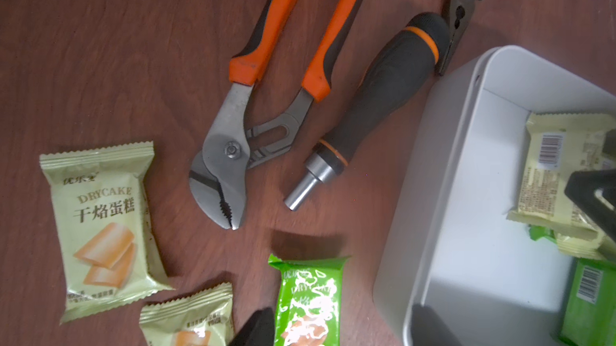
Prompt: Would nudging the pale yellow packet @ <114, 272> rightward in the camera's view give it more room from the green packet @ <307, 320>?
Response: No.

Prompt: Asked to hand over the left-hand one of the two as seen in the picture, which would you give, the black screwdriver handle @ <402, 66> or the pale yellow packet @ <114, 272>?
Response: The pale yellow packet.

Prompt: With a horizontal ruler's zero at the left edge of the photo, which has the smaller reading, the green packet @ <307, 320> or the black screwdriver handle @ <402, 66>?
Response: The green packet.

